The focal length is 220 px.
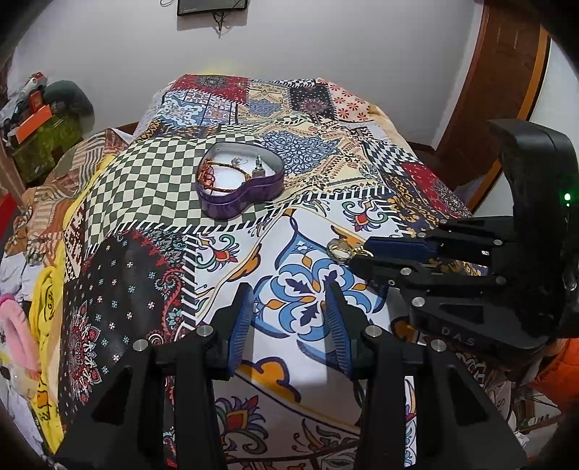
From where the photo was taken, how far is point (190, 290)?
0.162m

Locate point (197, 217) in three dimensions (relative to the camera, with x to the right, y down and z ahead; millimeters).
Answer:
(-98, -17, 222)

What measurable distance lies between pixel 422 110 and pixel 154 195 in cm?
213.2

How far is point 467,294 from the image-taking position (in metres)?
0.089

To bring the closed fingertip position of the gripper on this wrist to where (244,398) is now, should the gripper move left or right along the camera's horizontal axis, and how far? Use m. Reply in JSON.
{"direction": "left", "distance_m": 0.026}

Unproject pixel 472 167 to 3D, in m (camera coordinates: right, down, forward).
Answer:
(1.496, -0.540, 1.307)

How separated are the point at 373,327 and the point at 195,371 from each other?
0.068 m

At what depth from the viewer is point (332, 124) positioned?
0.490m

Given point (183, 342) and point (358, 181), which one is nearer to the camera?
point (183, 342)

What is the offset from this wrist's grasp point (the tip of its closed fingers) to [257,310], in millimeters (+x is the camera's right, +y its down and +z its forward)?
(-20, 14, 2)

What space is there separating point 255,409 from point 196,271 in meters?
0.120

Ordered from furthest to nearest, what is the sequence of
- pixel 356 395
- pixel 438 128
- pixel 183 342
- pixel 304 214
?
pixel 438 128, pixel 304 214, pixel 356 395, pixel 183 342

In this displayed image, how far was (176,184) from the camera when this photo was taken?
24.4cm

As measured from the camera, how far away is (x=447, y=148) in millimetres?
1586

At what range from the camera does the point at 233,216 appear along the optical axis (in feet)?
0.745

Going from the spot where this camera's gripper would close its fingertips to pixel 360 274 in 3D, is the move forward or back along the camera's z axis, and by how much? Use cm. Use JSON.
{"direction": "forward", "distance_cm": 2.6}

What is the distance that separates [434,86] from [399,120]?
1.676ft

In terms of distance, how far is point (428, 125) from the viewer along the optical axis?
1645mm

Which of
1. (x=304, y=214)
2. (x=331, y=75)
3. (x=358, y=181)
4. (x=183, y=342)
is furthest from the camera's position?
(x=331, y=75)

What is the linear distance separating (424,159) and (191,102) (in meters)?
2.050

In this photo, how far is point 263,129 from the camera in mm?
355

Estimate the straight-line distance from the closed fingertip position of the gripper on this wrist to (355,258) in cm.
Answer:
5.7

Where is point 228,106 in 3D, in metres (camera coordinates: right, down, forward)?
(-0.169, -0.347, 0.521)

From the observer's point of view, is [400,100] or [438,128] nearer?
[400,100]

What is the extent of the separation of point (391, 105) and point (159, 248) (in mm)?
1902

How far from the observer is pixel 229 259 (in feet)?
0.605

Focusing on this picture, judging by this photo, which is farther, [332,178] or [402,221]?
[332,178]
